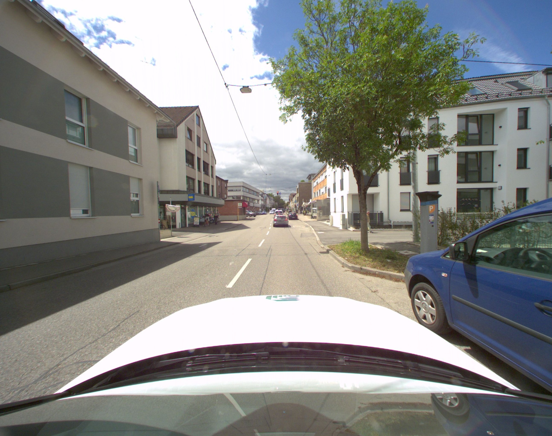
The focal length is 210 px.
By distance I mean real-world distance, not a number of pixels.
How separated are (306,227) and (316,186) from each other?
27.5 meters

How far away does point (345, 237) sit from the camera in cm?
1357

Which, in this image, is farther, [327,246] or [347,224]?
[347,224]

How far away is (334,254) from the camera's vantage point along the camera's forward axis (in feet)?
24.6

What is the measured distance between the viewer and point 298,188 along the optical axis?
7190 centimetres

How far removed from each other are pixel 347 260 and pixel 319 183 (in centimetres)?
4072

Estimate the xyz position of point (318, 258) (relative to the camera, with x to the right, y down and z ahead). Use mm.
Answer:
(1381, 1448, 7313)

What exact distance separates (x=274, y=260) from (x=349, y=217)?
13166 mm

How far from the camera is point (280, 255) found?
25.7 feet

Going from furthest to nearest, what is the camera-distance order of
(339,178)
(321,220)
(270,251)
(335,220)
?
1. (321,220)
2. (335,220)
3. (339,178)
4. (270,251)

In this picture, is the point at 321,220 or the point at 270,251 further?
the point at 321,220

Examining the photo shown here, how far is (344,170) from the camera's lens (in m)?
7.39

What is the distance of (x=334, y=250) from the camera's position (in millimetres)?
8135

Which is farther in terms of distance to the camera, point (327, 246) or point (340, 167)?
point (327, 246)

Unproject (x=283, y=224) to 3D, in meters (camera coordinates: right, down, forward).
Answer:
(0.39, 0.85, 24.58)

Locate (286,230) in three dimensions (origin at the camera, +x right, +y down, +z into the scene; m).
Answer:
(0.66, 1.32, 20.07)

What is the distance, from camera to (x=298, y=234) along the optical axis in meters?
16.5

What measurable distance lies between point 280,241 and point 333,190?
13924 millimetres

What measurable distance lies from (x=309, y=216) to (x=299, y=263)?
40.7 m

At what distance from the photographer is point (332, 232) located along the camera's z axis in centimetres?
1666

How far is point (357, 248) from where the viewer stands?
7.75 m

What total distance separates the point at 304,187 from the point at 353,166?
65.7 m

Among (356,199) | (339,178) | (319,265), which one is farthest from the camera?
(339,178)
